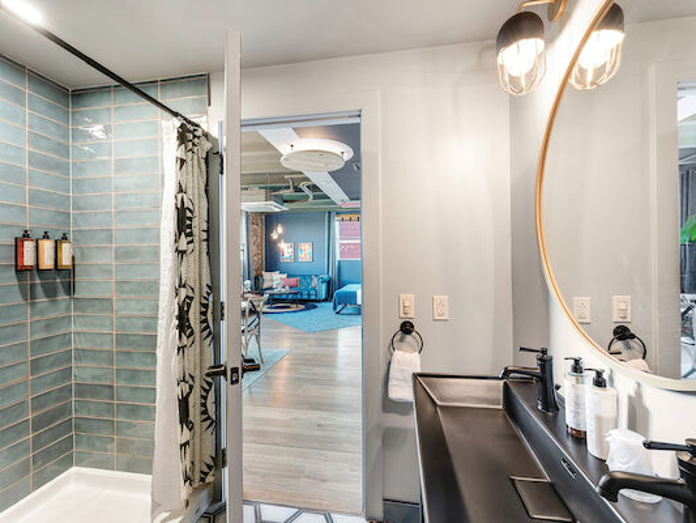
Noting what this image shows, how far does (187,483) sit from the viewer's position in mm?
1544

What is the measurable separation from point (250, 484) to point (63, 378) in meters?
1.38

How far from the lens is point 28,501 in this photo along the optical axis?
1.61 meters

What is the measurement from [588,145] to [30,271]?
2749mm

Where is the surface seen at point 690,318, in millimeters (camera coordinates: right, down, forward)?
(710, 118, 616)

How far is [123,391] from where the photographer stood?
1832mm

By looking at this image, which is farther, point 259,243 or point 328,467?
point 259,243

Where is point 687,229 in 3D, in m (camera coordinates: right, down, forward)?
(0.70, -0.07, 0.61)

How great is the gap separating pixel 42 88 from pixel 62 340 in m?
1.55

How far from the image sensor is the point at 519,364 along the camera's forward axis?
146 cm

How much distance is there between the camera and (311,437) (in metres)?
2.38

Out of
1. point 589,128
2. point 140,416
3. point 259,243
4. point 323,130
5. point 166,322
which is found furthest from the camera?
point 259,243

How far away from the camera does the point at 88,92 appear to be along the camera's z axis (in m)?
1.86

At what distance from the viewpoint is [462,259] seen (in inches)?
60.7

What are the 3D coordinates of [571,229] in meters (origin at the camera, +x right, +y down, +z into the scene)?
(0.78, -0.11, 1.02)

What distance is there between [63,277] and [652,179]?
2787 millimetres

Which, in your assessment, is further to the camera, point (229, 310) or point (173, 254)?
point (173, 254)

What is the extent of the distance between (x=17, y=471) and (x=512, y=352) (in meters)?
2.77

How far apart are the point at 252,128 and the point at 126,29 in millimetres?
703

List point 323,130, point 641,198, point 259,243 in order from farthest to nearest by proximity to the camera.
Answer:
point 259,243 → point 323,130 → point 641,198

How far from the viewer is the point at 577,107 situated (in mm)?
984

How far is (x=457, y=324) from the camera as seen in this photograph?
1.55m

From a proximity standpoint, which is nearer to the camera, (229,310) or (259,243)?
(229,310)
